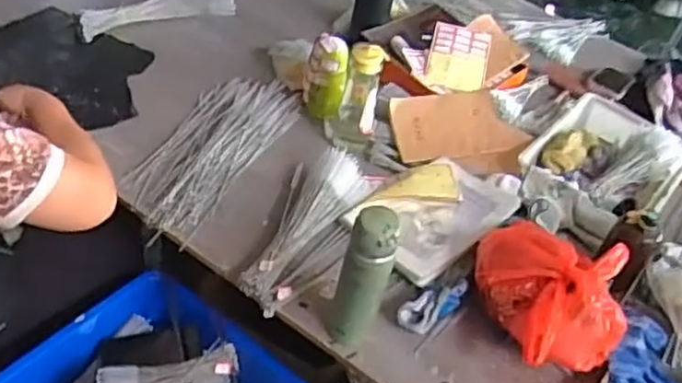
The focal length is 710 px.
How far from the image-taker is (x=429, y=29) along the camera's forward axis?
1414mm

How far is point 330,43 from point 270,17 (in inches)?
11.98

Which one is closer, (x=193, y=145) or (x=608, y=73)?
(x=193, y=145)

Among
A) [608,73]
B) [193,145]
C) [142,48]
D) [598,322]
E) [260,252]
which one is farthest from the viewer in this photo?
[608,73]

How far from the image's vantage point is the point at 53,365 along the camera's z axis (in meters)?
1.090

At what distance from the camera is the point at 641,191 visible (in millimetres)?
1243

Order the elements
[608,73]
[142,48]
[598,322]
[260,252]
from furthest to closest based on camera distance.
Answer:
[608,73] → [142,48] → [260,252] → [598,322]

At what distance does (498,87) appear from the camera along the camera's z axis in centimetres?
135.1

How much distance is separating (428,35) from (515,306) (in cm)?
63.6

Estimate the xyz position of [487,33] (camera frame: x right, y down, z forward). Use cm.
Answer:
(28.2, -30.5, 139.7)

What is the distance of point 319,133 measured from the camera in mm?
1272

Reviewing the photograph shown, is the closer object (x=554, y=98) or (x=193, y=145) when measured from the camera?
(x=193, y=145)

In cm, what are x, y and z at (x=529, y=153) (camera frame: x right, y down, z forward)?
(32.2, -6.5, 123.2)

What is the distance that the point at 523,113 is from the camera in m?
1.304

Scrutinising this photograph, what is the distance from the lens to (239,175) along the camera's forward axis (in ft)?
3.782

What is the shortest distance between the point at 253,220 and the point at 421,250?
0.262m

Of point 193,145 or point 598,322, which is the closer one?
point 598,322

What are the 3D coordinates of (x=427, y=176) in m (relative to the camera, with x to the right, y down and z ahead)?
(0.141, -0.025, 1.178)

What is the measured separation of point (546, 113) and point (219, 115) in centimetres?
59.5

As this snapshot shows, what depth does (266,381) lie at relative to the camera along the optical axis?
3.708 feet

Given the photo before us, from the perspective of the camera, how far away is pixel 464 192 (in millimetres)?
1165

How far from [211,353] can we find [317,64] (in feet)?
1.704

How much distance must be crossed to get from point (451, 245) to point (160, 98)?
22.90 inches
